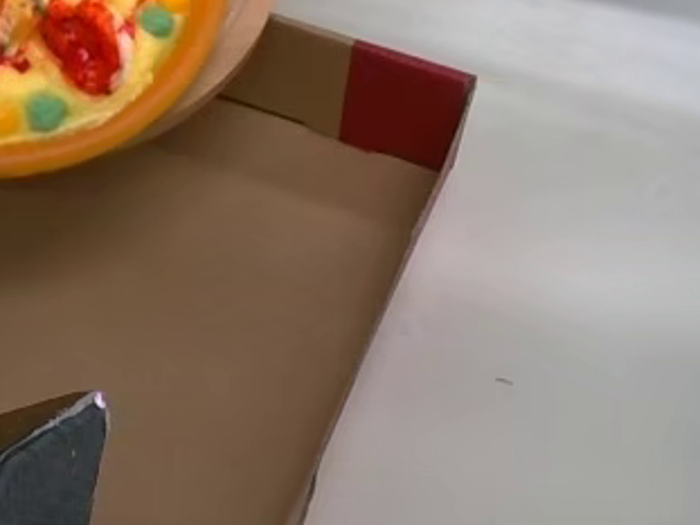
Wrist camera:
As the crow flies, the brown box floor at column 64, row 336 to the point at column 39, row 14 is 4.0 inches.
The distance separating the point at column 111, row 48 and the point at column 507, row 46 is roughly 8.6 inches.
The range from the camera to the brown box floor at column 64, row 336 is 11.2 inches.
